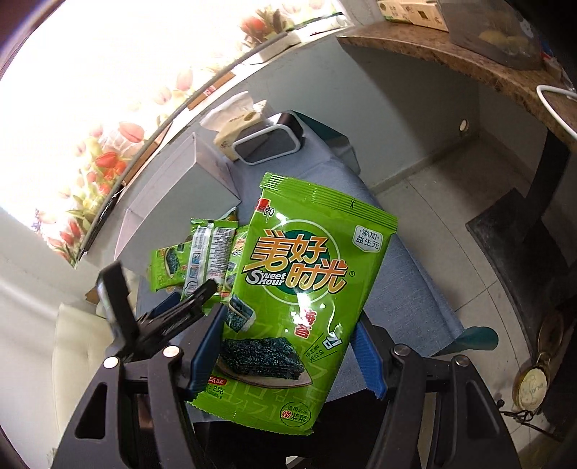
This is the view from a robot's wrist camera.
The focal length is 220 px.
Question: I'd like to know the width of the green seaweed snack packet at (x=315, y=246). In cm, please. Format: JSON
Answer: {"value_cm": 5.9}

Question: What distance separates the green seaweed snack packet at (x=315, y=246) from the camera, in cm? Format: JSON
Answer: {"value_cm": 10.1}

